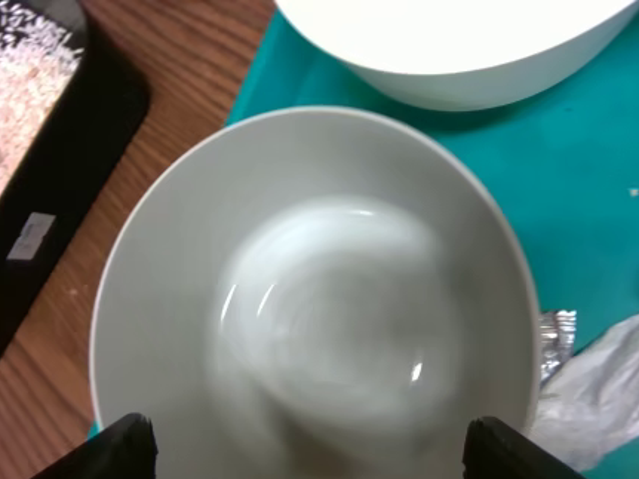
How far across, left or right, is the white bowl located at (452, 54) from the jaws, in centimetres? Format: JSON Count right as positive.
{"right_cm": 3.5}
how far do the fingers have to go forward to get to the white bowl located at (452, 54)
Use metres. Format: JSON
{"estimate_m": 0.056}
